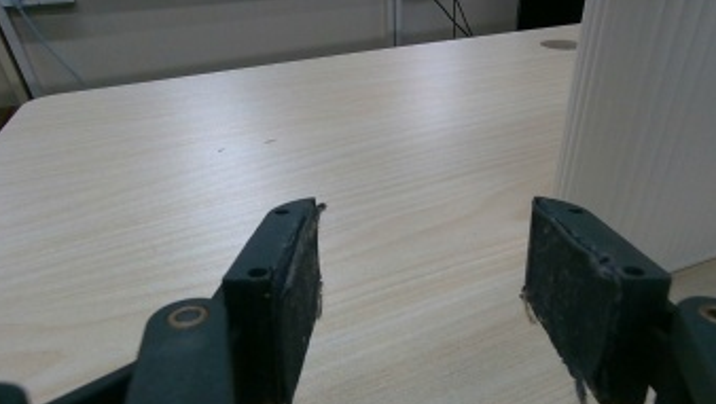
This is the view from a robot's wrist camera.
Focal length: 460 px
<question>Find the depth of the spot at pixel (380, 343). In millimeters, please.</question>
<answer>164 mm</answer>
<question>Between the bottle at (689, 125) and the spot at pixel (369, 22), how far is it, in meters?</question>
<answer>1.604 m</answer>
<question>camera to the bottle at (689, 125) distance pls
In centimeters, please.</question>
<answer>15.1 cm</answer>
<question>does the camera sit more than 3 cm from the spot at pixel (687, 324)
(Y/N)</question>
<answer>Y</answer>
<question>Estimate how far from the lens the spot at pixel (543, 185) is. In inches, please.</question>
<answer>10.2 in</answer>
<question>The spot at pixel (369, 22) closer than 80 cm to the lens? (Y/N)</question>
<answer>N</answer>
